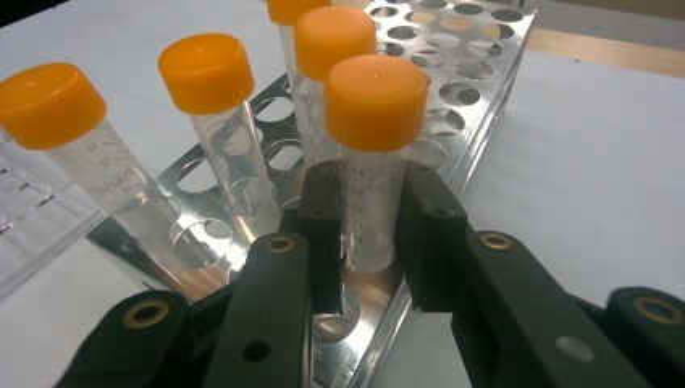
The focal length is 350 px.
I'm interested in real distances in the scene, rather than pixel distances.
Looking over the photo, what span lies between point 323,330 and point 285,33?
9.0cm

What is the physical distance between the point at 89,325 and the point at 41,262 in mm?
58

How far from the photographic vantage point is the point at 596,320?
6.4 centimetres

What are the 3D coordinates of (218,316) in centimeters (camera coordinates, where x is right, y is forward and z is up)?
(-2.6, 7.3, -2.5)

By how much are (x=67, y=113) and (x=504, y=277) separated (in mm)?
100

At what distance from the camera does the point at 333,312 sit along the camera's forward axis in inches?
3.65

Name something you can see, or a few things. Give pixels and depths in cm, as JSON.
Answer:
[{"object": "metal rack", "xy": [477, 73], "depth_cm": 17.3}, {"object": "orange-capped tube", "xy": [372, 162], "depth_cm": 7.2}]

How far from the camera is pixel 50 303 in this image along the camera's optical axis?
182mm

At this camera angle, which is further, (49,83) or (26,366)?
(26,366)

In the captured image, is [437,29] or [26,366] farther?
[437,29]

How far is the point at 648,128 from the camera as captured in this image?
0.254 metres

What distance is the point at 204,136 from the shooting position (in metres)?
0.095

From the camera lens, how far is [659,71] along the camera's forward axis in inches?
12.83

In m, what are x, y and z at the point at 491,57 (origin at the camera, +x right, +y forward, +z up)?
(0.078, 0.183, 0.071)

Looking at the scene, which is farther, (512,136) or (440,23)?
(512,136)

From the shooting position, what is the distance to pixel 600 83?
0.294m

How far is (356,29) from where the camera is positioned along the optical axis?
85 millimetres

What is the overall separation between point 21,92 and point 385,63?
0.081 meters
